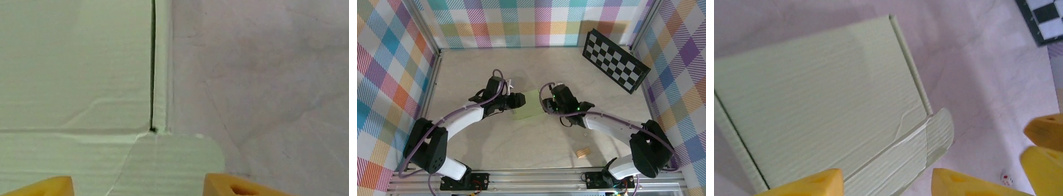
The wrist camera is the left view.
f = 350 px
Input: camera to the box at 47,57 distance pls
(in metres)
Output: 0.198 m
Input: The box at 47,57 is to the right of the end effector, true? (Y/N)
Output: N
